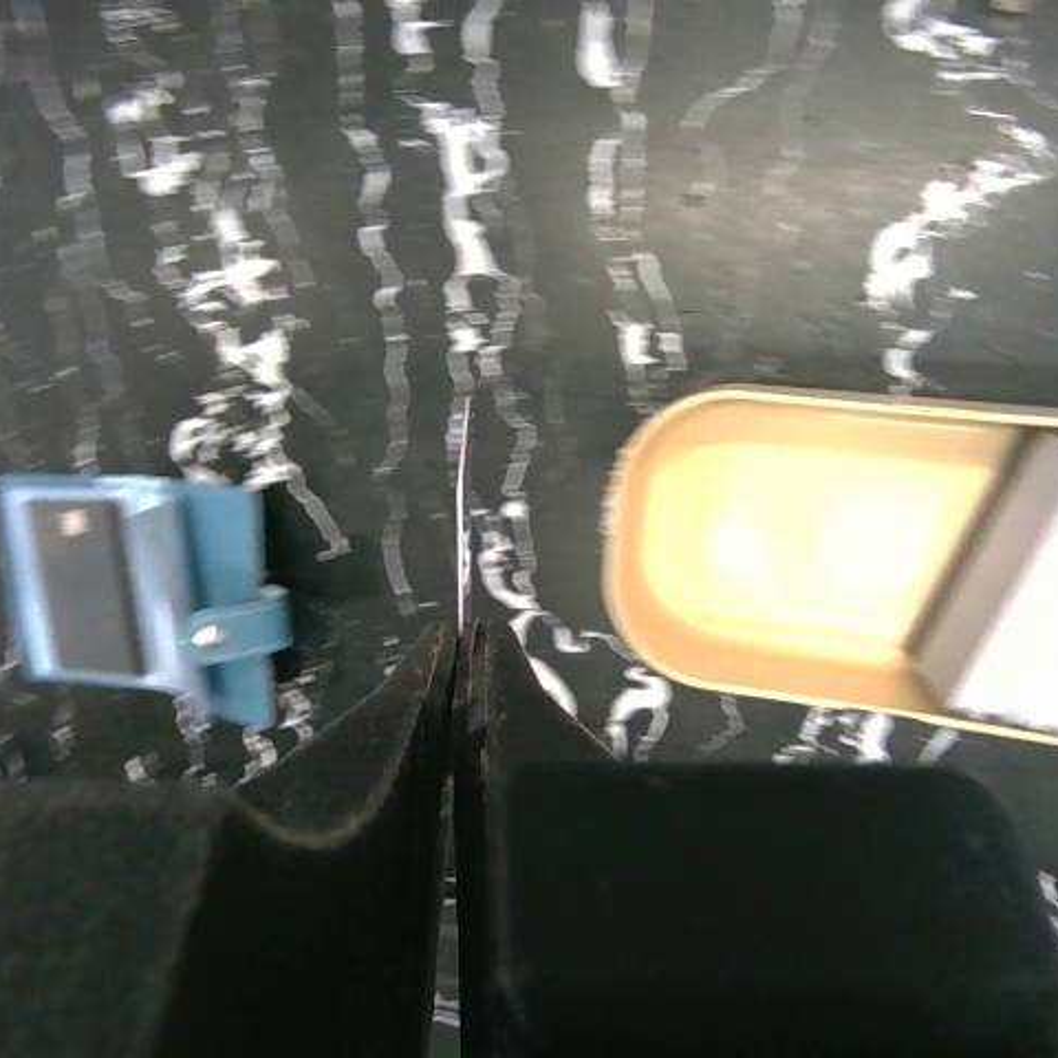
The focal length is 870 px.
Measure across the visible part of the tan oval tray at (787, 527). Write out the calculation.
Real size ≈ 10.1 cm
Opposite edges: (874, 709), (922, 402)
Size in pixels = √((922 - 874)² + (709 - 402)²) = 311 px
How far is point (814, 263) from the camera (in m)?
0.295
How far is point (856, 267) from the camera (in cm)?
29.2
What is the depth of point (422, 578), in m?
0.365
